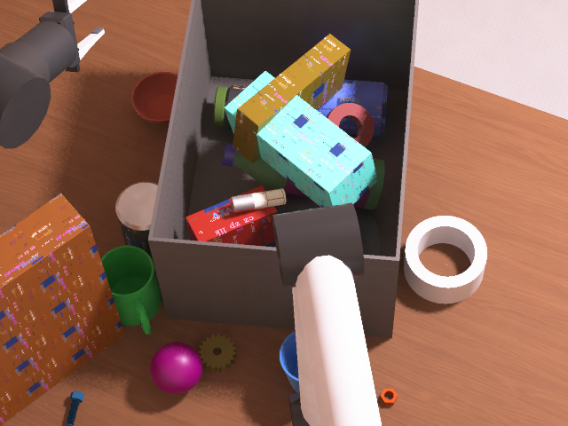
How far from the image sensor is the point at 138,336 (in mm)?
1762

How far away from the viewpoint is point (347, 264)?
4.026ft

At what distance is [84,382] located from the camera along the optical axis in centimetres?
173.2

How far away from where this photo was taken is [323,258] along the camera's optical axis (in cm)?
121.9

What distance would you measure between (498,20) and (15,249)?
5.489 ft

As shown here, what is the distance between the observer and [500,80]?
282.7 cm

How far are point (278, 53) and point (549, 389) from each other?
1.983 ft

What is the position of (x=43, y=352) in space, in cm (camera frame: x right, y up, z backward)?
(-29.9, -17.3, -164.5)

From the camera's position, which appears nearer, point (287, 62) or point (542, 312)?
point (542, 312)

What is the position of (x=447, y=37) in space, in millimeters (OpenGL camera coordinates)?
(356, 381, -2887)

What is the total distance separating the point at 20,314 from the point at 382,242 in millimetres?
525

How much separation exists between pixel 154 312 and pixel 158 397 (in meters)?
0.118

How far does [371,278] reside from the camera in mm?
1606

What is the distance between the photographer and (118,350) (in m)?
1.754

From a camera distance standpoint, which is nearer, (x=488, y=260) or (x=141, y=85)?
(x=488, y=260)

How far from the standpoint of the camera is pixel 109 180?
6.182ft

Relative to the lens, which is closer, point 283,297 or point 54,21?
point 54,21
